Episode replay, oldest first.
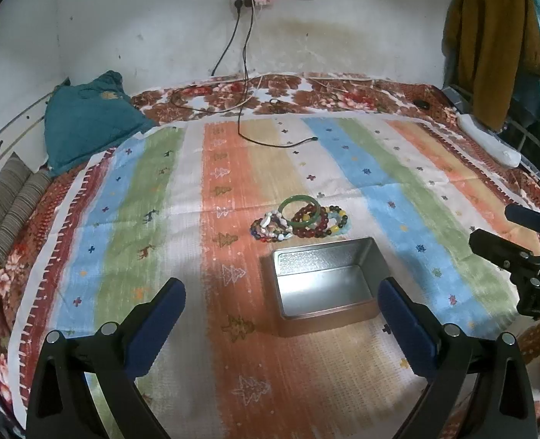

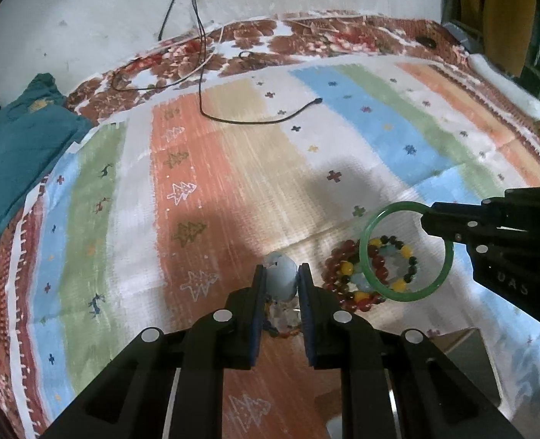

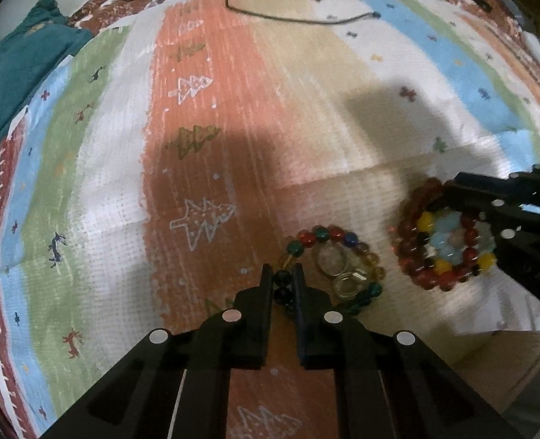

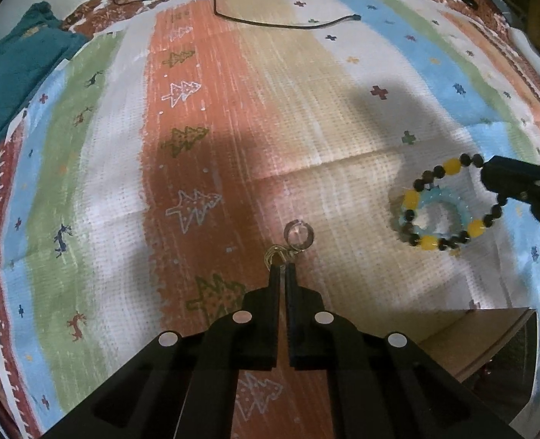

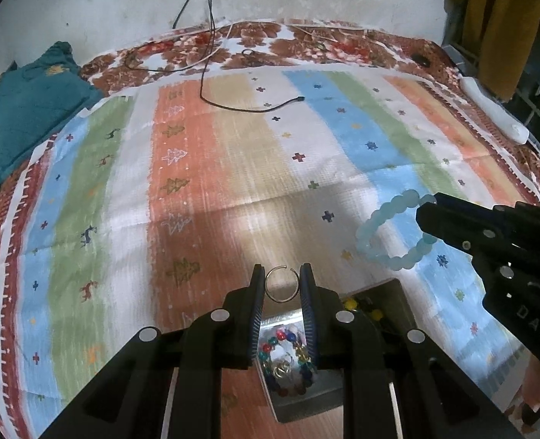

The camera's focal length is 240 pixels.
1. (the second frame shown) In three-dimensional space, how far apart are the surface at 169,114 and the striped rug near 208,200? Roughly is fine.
25 centimeters
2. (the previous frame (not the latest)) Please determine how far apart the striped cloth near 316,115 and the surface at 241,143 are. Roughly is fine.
7 centimeters
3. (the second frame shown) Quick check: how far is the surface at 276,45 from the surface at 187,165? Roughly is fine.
50 centimeters
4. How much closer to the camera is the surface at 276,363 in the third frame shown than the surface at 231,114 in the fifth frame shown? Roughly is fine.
30 centimeters
